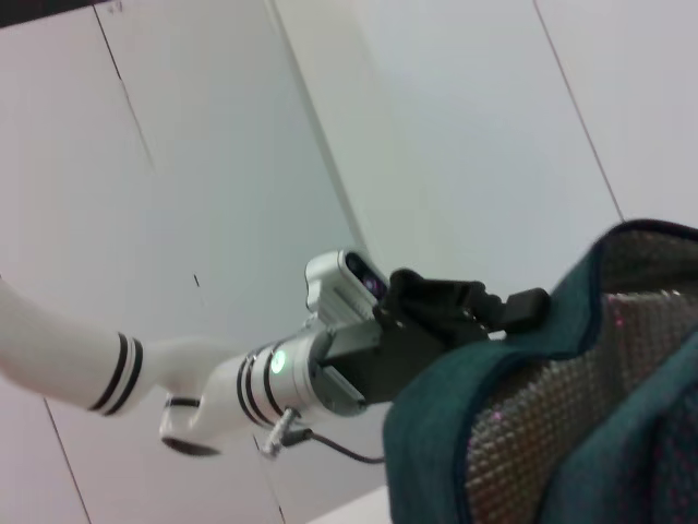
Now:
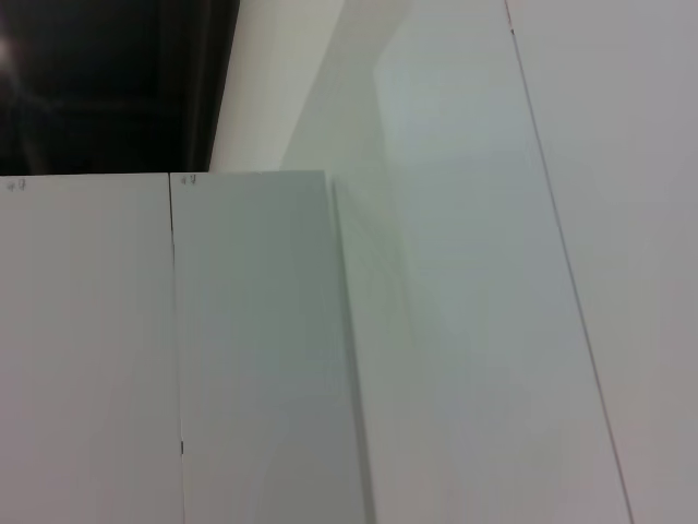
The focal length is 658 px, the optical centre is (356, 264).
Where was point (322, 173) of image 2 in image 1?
out of view
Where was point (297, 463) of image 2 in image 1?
[298, 254]
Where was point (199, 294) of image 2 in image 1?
[161, 119]
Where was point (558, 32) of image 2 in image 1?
out of view
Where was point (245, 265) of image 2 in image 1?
[198, 81]
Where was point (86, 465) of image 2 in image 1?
[108, 297]
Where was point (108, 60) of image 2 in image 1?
out of view
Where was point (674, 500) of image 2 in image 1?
[638, 157]
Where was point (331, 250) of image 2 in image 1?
[278, 47]
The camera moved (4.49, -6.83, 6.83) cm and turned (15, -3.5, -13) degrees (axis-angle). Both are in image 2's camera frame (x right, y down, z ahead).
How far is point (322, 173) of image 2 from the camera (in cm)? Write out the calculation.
In image 1: out of view, so can't triangulate
Depth ≈ 148.9 cm
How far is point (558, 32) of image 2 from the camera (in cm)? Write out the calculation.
In image 1: out of view, so can't triangulate
Depth ≈ 68.3 cm
